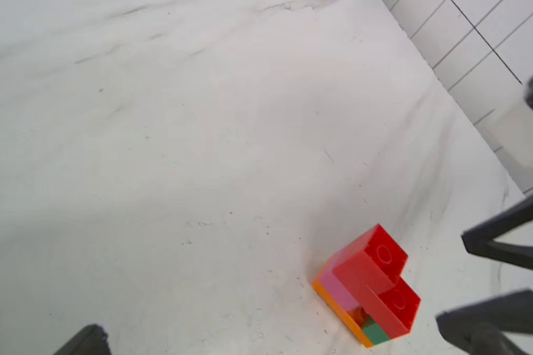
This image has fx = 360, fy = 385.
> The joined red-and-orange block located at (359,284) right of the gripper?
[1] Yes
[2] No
1
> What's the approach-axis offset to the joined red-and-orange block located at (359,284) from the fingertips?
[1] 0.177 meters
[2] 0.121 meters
2
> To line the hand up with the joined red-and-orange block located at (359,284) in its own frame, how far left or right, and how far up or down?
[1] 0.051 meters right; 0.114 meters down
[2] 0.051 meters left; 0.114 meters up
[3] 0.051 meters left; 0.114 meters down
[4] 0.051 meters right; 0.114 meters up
1
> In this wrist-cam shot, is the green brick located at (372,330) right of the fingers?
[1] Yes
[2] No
1
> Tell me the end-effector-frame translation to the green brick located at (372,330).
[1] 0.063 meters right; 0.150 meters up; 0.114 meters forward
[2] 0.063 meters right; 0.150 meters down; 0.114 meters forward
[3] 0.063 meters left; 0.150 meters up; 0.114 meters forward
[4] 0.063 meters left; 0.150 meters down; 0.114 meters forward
2
